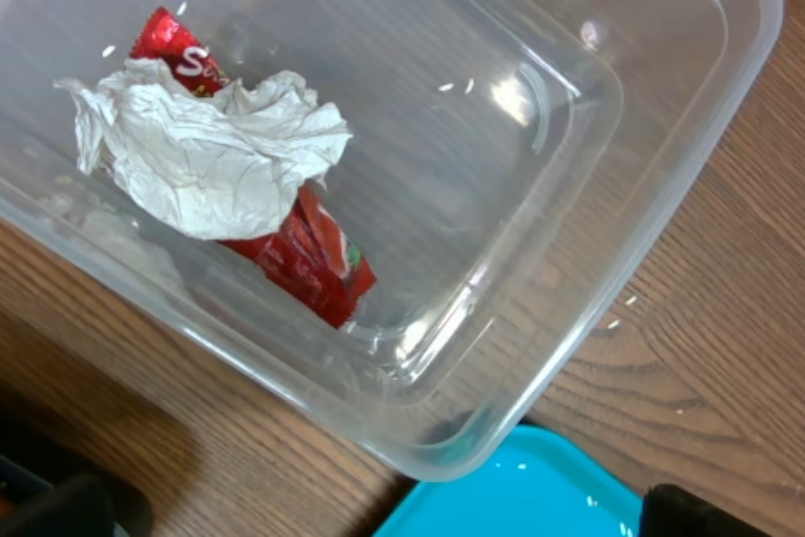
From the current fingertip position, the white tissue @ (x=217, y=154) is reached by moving 5.7 centimeters left, 3.5 centimeters up and 13.2 centimeters forward.
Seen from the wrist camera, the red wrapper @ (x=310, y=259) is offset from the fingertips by 2.7 centimeters left.
